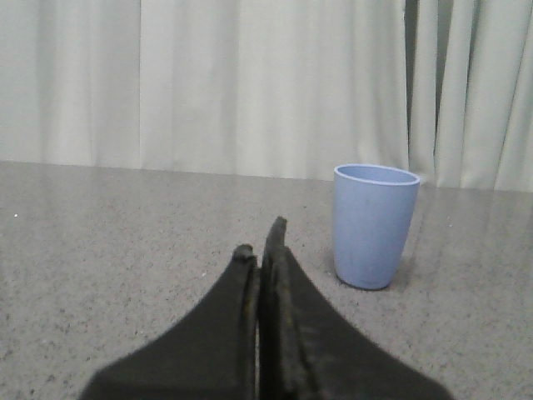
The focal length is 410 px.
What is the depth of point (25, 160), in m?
0.783
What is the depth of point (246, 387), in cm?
6.0
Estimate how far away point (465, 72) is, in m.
0.763
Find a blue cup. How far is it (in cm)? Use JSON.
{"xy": [375, 202], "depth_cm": 35.4}
